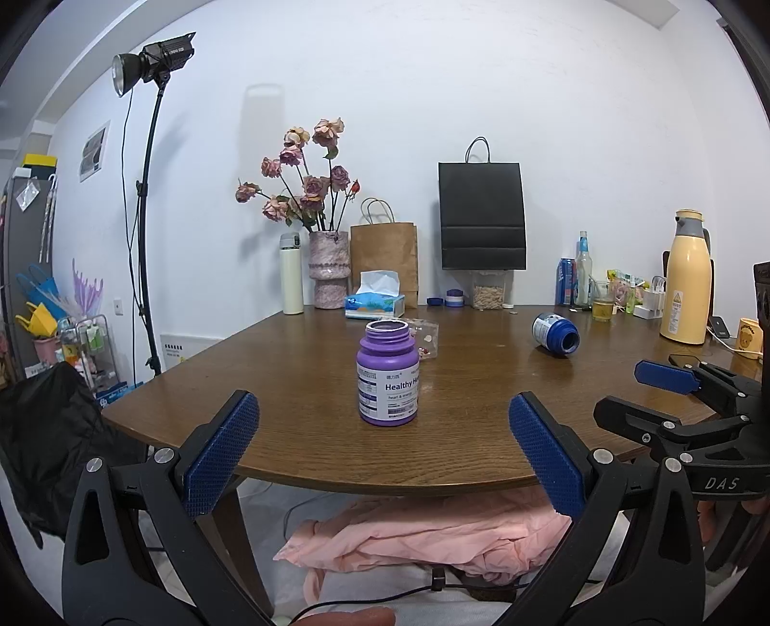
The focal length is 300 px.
Which is nearer in depth, the purple open-topped bottle located at (387, 375) or the tissue box? purple open-topped bottle
From where this photo was taken, how far away is the round wooden table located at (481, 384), in centimetres? Leave out the unit. 36.7
I need to know which is nearer the camera, the blue bottle located at (555, 333) or the thermos. blue bottle
Tell me the distance between the thermos located at (291, 273) and the blue bottle located at (555, 333). Give it in centimetres. Leave out the unit. 68.2
Give the true size of the purple open-topped bottle located at (387, 375) along its longest axis. Give it in centimetres. Leave out the unit. 11.1
Please work out how wide the purple open-topped bottle located at (387, 375) is. Give it in centimetres. Leave out the unit. 6.1
